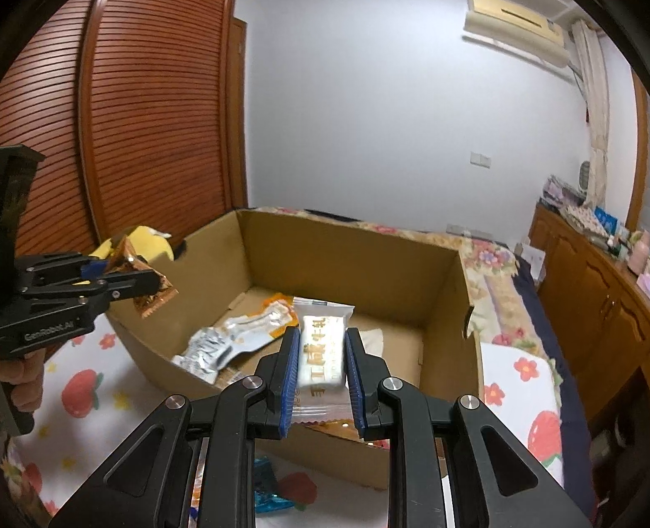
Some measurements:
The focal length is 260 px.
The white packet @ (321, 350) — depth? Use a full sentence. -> Looking through the camera, the white packet @ (321, 350) is about 10.5 cm away.
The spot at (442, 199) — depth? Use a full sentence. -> Looking through the camera, the spot at (442, 199) is about 180.3 cm away.
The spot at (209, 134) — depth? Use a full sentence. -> Looking through the camera, the spot at (209, 134) is about 94.8 cm away.
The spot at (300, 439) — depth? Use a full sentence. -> Looking through the camera, the spot at (300, 439) is about 11.4 cm away.
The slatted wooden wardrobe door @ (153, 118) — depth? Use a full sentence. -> Looking through the camera, the slatted wooden wardrobe door @ (153, 118) is about 63.7 cm away.
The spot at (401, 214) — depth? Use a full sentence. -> Looking through the camera, the spot at (401, 214) is about 197.0 cm away.
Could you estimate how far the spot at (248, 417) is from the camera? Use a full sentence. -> The z-distance from the camera to the spot at (248, 417) is 6.4 cm.
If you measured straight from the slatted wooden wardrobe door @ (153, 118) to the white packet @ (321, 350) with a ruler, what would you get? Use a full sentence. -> The distance from the slatted wooden wardrobe door @ (153, 118) to the white packet @ (321, 350) is 97.3 cm.
